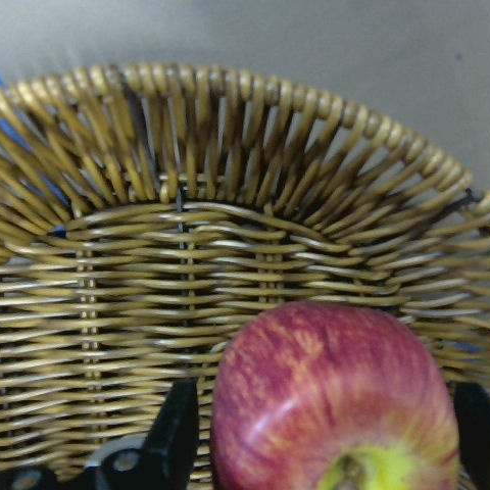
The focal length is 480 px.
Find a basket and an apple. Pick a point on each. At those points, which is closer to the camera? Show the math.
Basket: at (142, 206), depth ≈ 16.2 cm
Apple: at (332, 400), depth ≈ 10.5 cm
Compare the depths: 10.5 < 16.2
Answer: apple
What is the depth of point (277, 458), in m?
0.104
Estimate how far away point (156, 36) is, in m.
0.153
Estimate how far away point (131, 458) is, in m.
0.103
